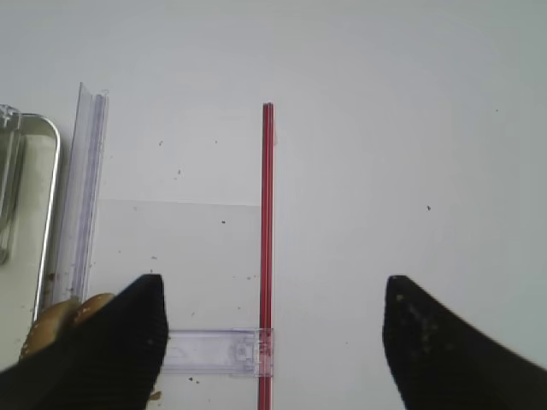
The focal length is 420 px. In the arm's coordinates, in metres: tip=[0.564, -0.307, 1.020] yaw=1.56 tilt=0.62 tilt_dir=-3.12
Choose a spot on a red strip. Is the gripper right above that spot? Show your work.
Red strip: at (265, 382)
Going straight down, the gripper lands at: (279, 299)
Gap right in the image ≈ -0.011 m
Gap up in the image ≈ -0.066 m
Image right, in the arm's axes = (cos(yaw), sin(yaw)) = (cos(1.56), sin(1.56)) = (0.011, 1.000)
Image up, in the arm's axes = (-sin(yaw), cos(yaw)) = (-1.000, 0.011)
Move = gap right × image right + gap up × image up = -0.011 × (0.011, 1.000) + (-0.066) × (-1.000, 0.011) = (0.066, -0.012) m
New position = tip + move = (0.564, -0.307) + (0.066, -0.012) = (0.630, -0.319) m
Distance to move = √(0.066² + (-0.012)²) = 0.067 m
Lined up (within 0.02 m)? 0.067 ≥ 0.02, so no
